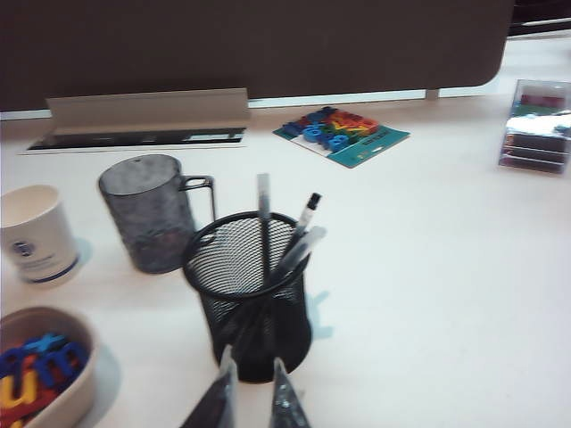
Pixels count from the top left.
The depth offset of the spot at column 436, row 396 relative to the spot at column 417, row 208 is -18 cm.
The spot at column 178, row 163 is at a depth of 40 cm.
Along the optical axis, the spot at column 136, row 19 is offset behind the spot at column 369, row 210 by 20 cm.
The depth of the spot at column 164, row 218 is 38 cm.
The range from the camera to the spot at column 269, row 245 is 31 cm.
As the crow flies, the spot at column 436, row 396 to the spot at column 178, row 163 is 30 cm.
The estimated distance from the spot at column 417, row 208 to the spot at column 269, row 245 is 23 cm.
